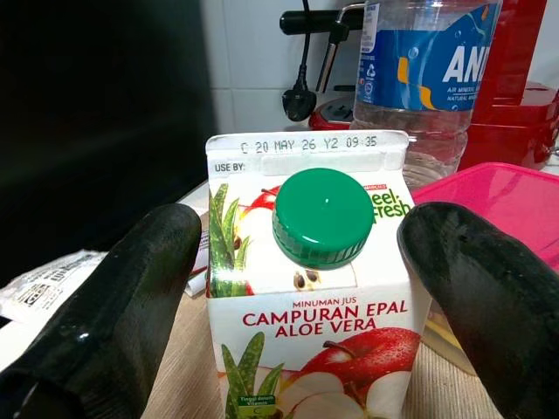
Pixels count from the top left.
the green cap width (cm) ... 2.6
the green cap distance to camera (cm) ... 9.2
